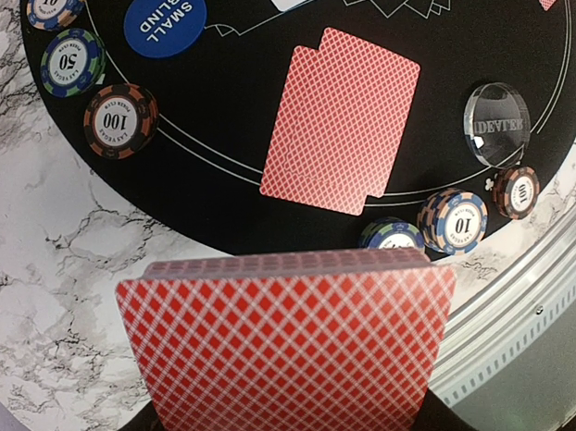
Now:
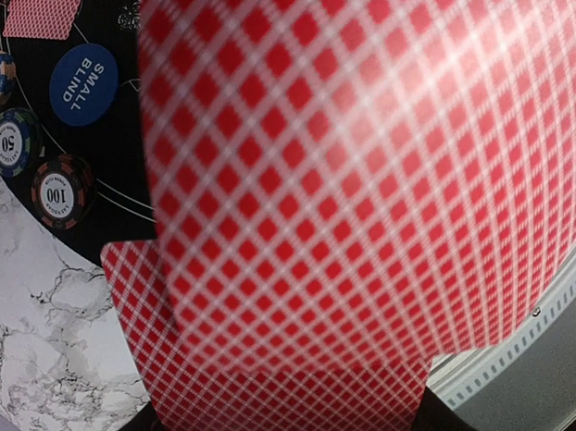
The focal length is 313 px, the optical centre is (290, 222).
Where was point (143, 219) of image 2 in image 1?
[206, 164]
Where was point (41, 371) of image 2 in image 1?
[37, 330]
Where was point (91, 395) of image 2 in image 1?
[91, 361]
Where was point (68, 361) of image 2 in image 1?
[73, 319]
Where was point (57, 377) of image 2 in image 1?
[56, 338]
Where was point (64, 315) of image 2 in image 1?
[82, 264]
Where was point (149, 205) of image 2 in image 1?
[217, 150]
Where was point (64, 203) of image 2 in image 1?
[123, 130]
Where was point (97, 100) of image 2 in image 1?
[178, 36]
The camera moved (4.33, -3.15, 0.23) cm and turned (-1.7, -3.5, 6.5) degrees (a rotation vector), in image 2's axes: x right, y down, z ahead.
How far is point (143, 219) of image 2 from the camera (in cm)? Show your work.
Match in image 1: (206, 164)
Lens distortion: too large to triangulate
Depth by eye ≈ 16.8 cm
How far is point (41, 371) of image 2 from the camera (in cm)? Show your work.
Match in image 1: (37, 330)
Lens distortion: too large to triangulate
Depth by eye ≈ 20.0 cm
